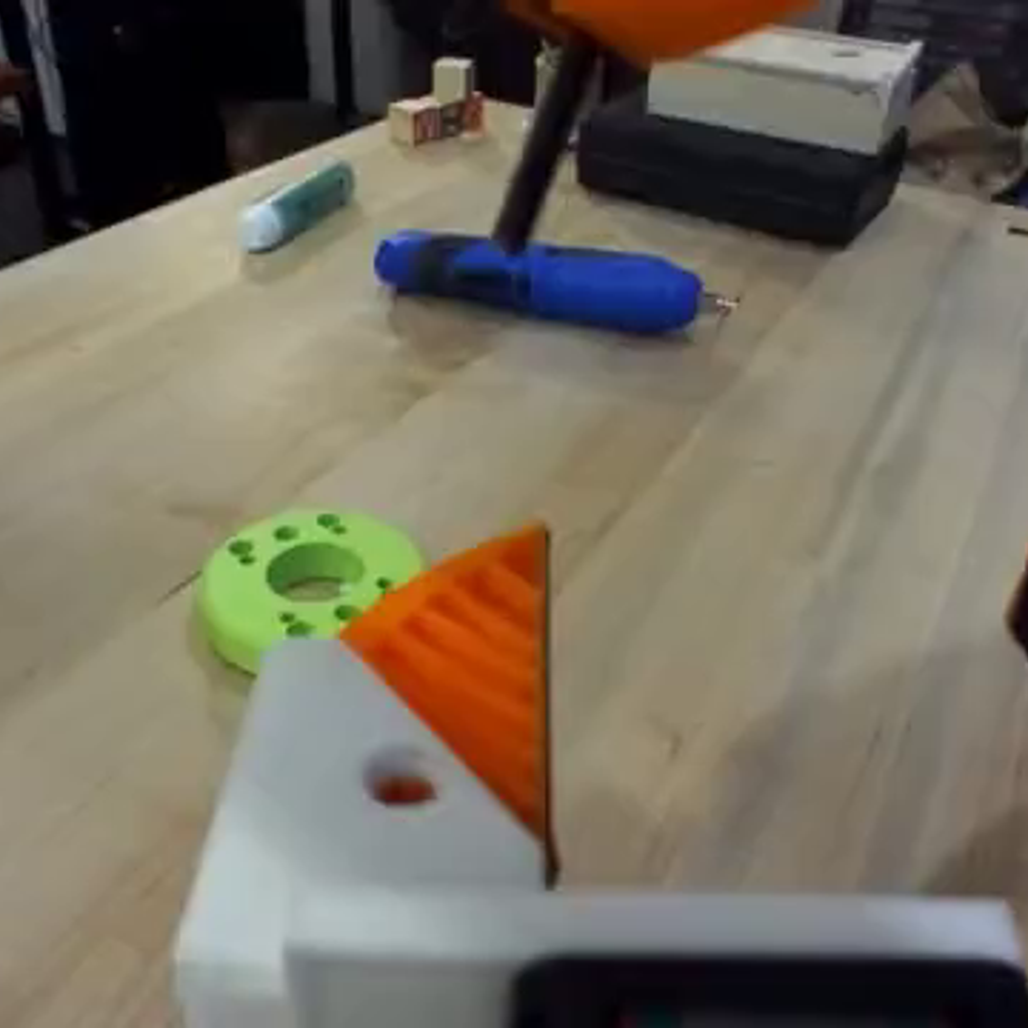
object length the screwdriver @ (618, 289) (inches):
9.2
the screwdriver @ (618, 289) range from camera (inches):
24.3
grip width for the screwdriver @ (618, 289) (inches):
1.7
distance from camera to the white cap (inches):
27.6
